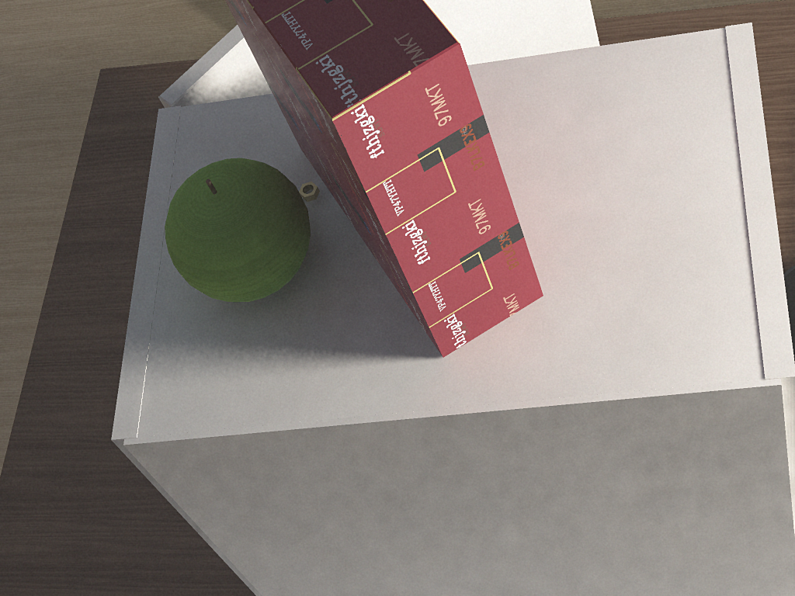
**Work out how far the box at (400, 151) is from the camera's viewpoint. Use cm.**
64.6

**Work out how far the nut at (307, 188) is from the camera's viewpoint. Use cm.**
85.6

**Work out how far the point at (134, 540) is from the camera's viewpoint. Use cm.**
151.6

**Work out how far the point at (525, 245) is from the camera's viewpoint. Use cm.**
74.1

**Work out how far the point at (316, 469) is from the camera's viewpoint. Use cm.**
81.9

